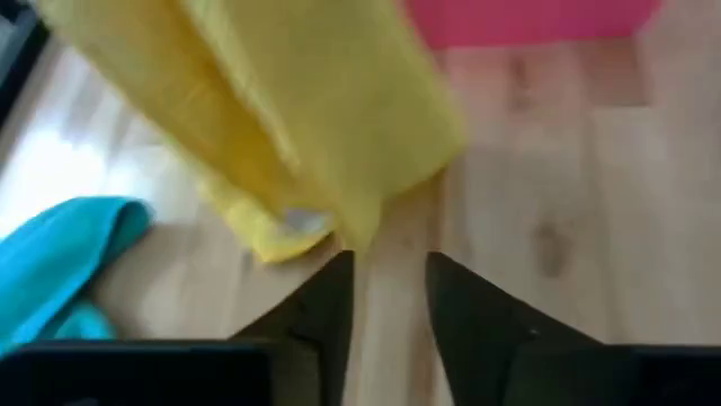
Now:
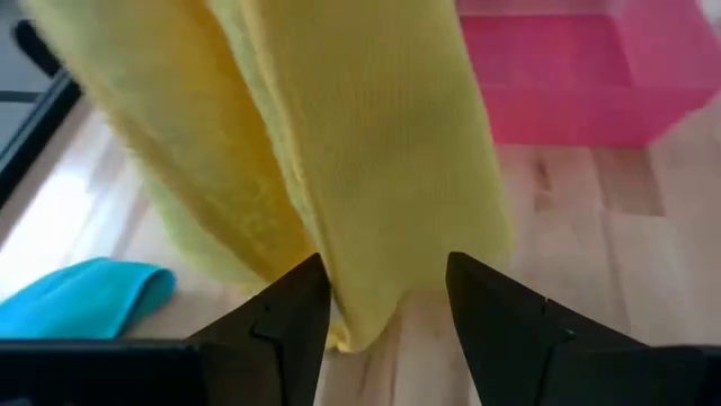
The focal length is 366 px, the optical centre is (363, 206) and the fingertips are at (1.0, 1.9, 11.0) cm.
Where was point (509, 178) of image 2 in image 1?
[486, 82]
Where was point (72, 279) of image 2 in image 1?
[52, 218]
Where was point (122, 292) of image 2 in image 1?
[97, 228]
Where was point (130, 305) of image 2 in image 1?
[107, 237]
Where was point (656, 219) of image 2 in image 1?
[641, 109]
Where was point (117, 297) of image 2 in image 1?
[94, 232]
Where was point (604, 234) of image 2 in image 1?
[584, 127]
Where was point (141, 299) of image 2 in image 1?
[116, 233]
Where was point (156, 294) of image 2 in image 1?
[132, 227]
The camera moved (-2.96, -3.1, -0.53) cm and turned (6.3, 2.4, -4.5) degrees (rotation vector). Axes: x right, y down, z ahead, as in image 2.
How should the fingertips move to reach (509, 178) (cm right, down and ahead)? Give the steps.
Same point in image 1: (486, 82)
Lens distortion: small
With the camera's turn undone = (486, 82) rotated by (-6.3, -2.4, 4.5) degrees = (473, 136)
Disparity in y = 136 - 178 = -42 px
Pixels from centre = 136 - 206 = -70 px
Depth = (focal length × move down - pixels from centre × move ahead) / disparity = (366 × (-3.1) - (-70) × (-0.53)) / (-42) = (-1134.6 - 37.1) / (-42) = -1171.7 / (-42) = 27.9 cm
Right of the camera = (x - centre x) × depth / focal length = (509 - 363) × 27.9 / 366 = 11.1 cm
Down from the camera = (y - centre y) × depth / focal length = (178 - 206) × 27.9 / 366 = -2.1 cm
Offset = (right, down, depth) - fingertips = (11.1, -2.1, 27.9) - (1.0, 1.9, 11.0) = (10.1, -4.0, 16.9) cm
Would the fingertips close on that exact spot? no
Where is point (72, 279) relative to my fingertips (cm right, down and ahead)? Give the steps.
Same point in image 1: (52, 218)
Lens distortion: small
With the camera's turn undone = (52, 218) rotated by (-6.3, -2.4, 4.5) degrees = (21, 234)
Disparity in x = 21 - 72 = -51 px
Pixels from centre = 21 - 363 = -342 px
Depth = (focal length × move right - pixels from centre × move ahead) / disparity = (366 × (-2.96) - (-342) × (-0.53)) / (-51) = (-1083.36 - 181.26) / (-51) = -1264.62 / (-51) = 24.8 cm
Right of the camera ≈ -20.0 cm
Down from the camera ≈ 5.0 cm
Offset = (right, down, depth) - fingertips = (-20.0, 5.0, 24.8) - (1.0, 1.9, 11.0) = (-21.0, 3.1, 13.8) cm
Would the fingertips close on that exact spot? no
